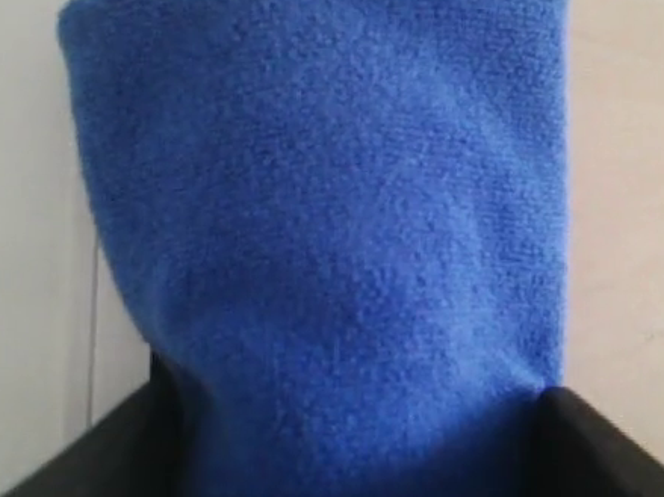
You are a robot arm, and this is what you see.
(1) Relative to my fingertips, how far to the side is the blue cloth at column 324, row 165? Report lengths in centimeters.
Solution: left by 0.5 centimetres
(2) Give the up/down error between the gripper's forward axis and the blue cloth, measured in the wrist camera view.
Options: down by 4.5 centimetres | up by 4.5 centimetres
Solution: up by 4.5 centimetres
